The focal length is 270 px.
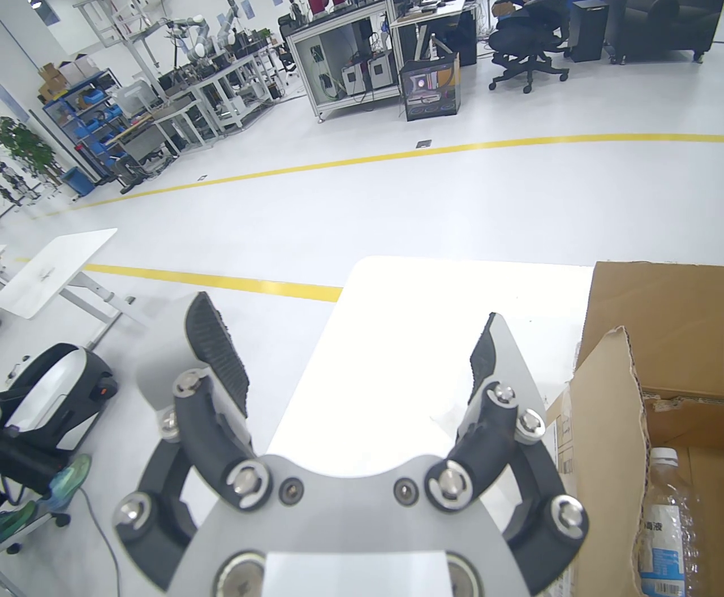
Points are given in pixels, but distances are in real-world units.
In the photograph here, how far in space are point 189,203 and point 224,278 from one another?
5.318 feet

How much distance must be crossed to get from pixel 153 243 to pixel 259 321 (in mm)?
1880

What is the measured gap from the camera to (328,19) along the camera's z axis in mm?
2415

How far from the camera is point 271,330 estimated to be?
145.7cm

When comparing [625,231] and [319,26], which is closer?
[625,231]

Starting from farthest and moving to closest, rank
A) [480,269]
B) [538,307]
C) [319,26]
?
[319,26]
[480,269]
[538,307]

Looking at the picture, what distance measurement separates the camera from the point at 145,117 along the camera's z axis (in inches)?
151.78

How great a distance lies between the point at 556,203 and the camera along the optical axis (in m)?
1.415

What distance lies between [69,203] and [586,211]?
7.741 meters

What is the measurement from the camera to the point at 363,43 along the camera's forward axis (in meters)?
2.804

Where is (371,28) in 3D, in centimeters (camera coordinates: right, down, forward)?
(21.5, -302.6, 281.7)

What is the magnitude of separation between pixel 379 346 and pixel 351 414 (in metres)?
0.136

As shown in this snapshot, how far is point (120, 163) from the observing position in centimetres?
392.0

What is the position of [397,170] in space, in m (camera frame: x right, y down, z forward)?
(0.343, -0.996, 2.043)

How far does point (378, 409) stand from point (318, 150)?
9.281 ft

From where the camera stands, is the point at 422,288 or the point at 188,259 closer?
the point at 422,288

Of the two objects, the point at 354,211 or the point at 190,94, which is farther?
the point at 190,94

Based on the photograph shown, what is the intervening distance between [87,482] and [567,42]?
5.075 meters

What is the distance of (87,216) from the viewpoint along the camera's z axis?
12.778 feet

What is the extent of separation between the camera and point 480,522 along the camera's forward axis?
0.172 feet

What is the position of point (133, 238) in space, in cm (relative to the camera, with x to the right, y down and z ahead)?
(-234.0, -66.5, 278.0)

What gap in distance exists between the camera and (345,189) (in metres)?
2.095

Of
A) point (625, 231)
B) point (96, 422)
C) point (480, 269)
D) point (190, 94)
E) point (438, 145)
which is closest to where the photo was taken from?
point (480, 269)
